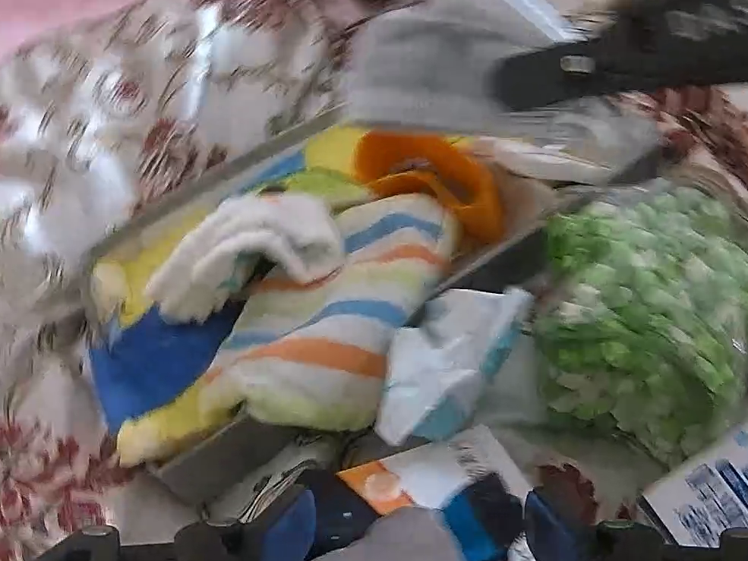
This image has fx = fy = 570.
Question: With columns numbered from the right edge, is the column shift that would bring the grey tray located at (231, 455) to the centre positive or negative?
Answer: Negative.

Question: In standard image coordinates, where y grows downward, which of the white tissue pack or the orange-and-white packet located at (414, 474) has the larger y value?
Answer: The orange-and-white packet.

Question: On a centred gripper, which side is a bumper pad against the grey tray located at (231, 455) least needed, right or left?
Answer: Right.

